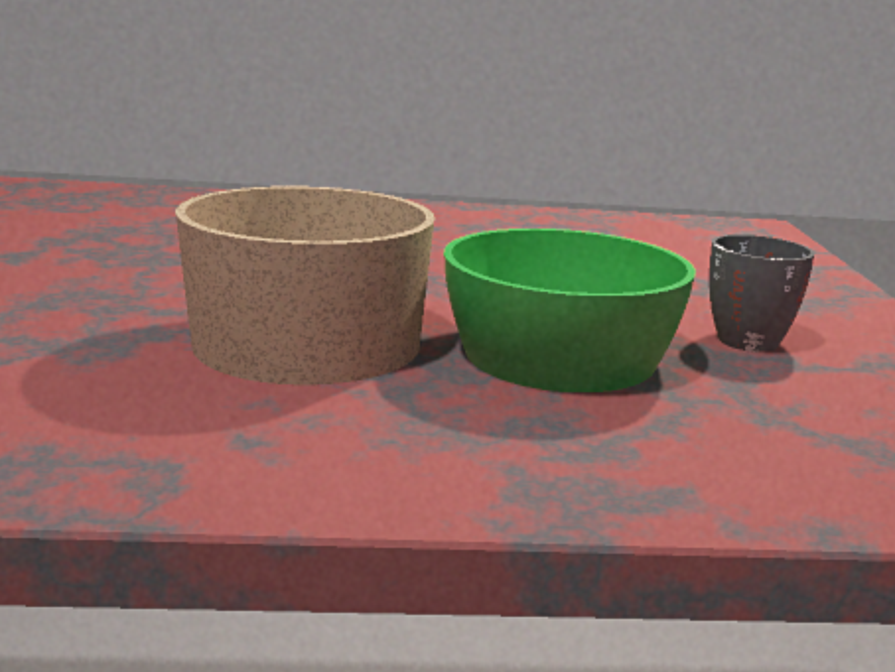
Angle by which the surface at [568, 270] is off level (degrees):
76°
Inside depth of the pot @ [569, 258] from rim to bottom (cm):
4.6 centimetres
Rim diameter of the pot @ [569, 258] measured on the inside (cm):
12.0 centimetres
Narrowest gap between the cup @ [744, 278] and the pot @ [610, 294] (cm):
2.6 centimetres
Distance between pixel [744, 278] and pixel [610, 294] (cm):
11.3 centimetres
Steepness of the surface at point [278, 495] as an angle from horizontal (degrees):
0°
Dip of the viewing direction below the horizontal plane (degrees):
20°
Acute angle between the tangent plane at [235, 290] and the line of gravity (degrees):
4°
